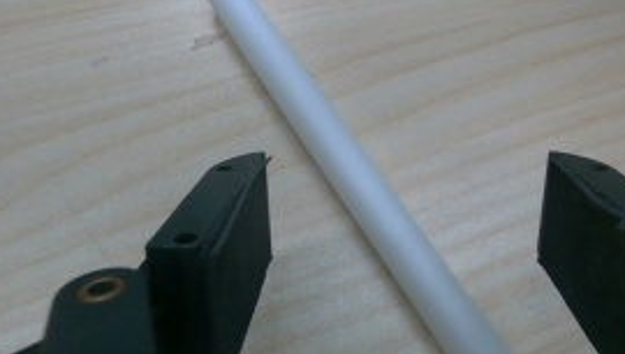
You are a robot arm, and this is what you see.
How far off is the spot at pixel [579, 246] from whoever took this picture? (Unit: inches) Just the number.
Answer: 3.2
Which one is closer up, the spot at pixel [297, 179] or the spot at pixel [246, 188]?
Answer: spot at pixel [246, 188]
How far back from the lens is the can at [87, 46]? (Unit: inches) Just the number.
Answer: not in the image
